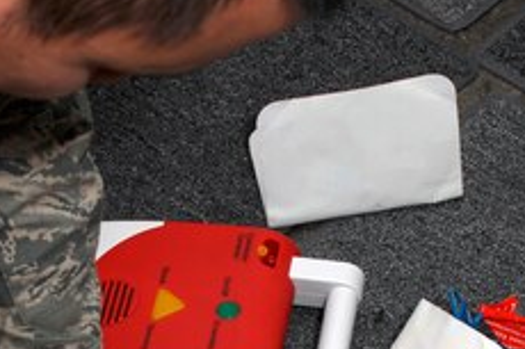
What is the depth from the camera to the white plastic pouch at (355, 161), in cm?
197.5
